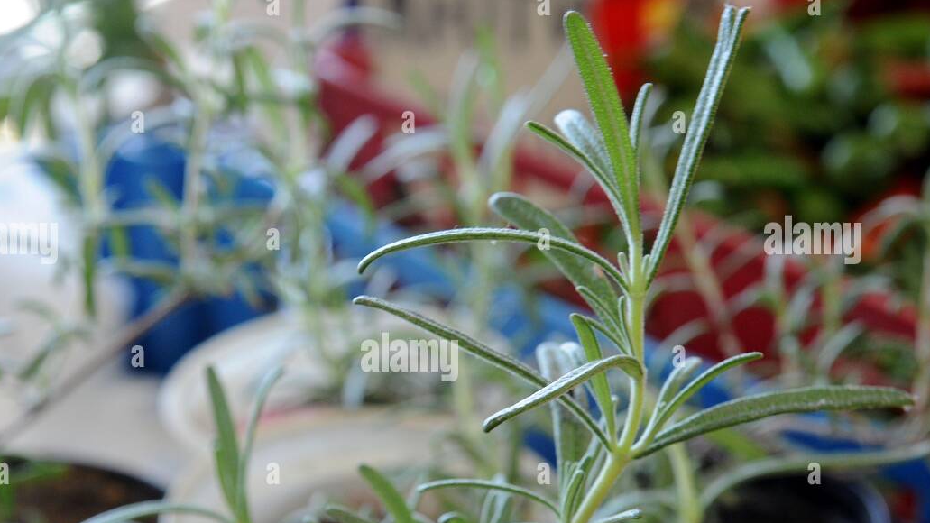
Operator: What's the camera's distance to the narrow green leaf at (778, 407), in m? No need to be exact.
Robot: I'd estimate 0.25 m.
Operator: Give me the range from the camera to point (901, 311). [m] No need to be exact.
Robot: Point (901, 311) sits about 0.39 m away.
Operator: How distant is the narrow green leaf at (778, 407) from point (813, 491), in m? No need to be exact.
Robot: Somewhere around 0.17 m.
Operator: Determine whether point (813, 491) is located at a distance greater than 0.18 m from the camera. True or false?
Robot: True
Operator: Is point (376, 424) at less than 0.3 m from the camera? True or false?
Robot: False
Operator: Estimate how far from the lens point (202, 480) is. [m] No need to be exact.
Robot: I'd estimate 0.38 m.
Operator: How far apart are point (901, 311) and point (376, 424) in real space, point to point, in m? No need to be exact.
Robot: They're about 0.12 m apart.
